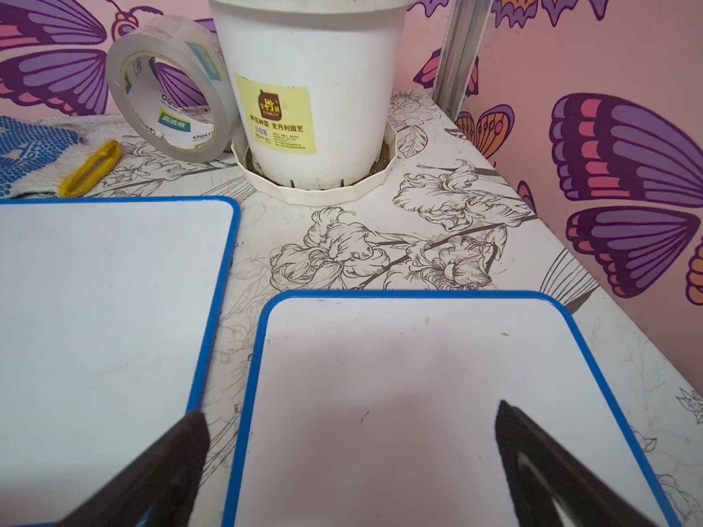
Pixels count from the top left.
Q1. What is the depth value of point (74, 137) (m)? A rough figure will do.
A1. 0.30 meters.

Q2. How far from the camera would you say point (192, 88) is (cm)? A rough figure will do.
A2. 36 centimeters.

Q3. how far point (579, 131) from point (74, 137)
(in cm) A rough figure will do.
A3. 50 centimeters.

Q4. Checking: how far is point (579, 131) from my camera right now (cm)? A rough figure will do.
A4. 27 centimeters.

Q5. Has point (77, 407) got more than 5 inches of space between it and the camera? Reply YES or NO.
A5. YES.

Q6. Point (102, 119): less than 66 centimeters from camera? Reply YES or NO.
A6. YES.

